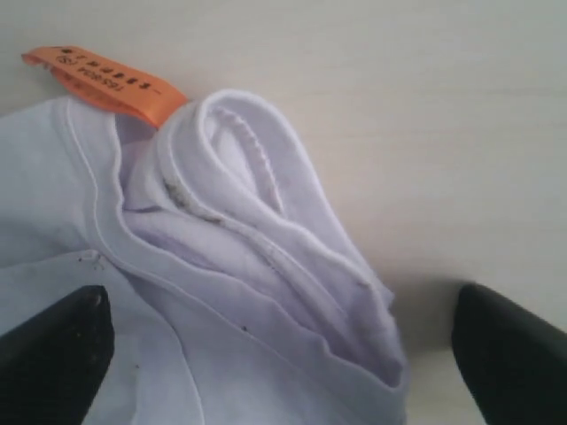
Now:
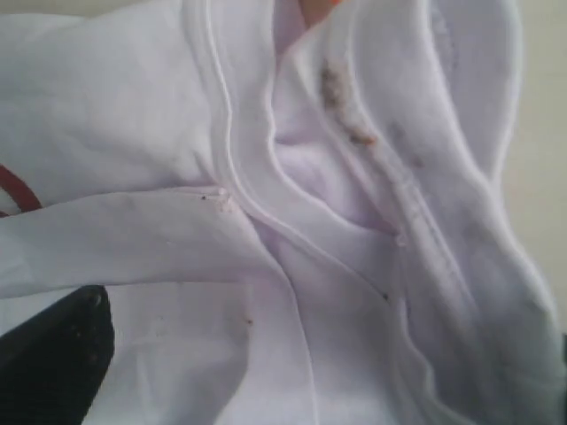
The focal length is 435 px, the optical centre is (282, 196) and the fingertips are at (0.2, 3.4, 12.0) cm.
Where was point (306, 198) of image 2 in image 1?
[155, 250]
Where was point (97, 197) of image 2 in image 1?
[6, 270]
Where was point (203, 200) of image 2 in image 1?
[80, 262]
